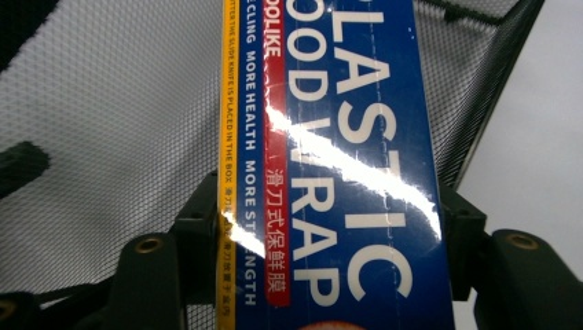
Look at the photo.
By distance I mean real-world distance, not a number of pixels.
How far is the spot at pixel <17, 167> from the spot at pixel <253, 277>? Best guess: 6.6 in.
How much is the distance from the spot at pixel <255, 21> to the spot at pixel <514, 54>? It comes to 5.6 in.
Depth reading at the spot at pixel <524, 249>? Depth: 2.5 in.
